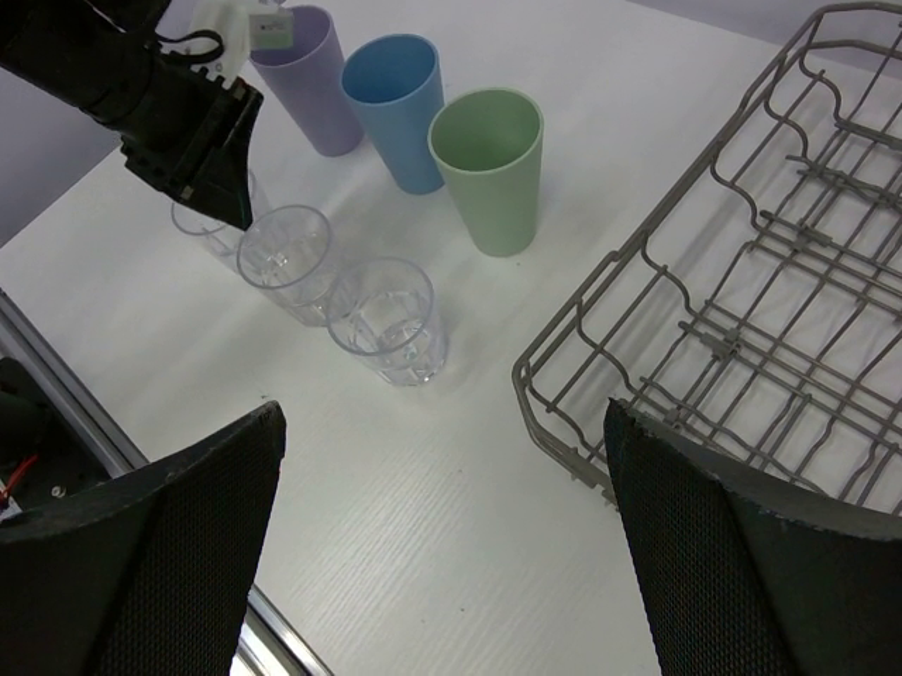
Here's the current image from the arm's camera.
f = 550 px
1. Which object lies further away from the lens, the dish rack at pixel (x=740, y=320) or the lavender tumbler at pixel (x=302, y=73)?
the lavender tumbler
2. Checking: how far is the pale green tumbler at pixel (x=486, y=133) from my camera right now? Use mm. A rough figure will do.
roughly 454 millimetres
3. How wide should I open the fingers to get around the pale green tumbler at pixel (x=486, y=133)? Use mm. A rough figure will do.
roughly 77 millimetres
